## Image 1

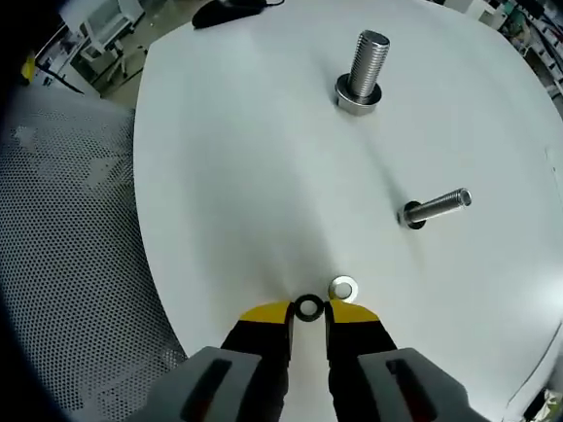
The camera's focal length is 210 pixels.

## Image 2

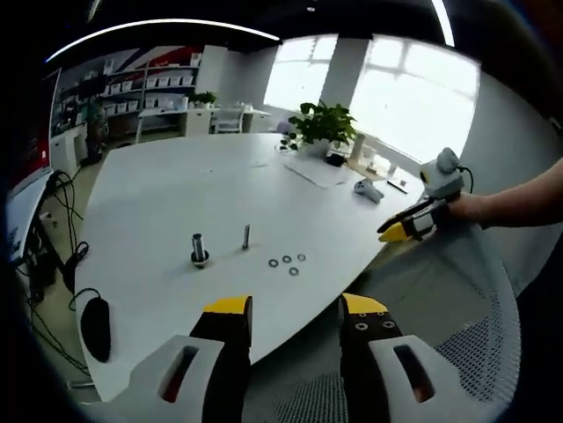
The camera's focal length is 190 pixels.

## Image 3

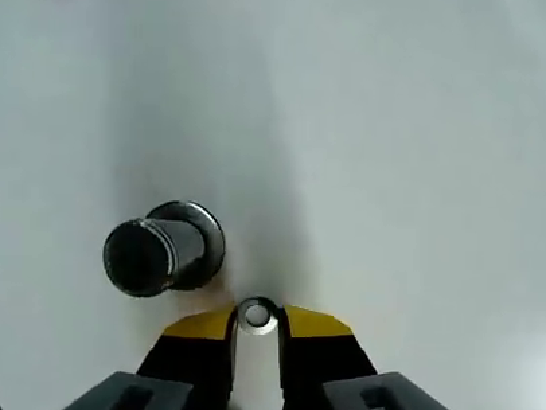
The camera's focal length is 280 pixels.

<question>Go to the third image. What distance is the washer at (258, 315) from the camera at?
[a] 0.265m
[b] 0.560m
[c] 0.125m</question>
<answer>[c]</answer>
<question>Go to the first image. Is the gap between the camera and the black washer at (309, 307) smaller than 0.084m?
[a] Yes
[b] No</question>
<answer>[b]</answer>
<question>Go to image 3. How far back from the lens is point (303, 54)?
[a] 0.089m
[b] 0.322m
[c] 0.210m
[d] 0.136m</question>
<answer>[d]</answer>
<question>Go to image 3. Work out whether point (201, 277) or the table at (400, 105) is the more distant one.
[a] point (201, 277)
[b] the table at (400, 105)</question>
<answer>[b]</answer>
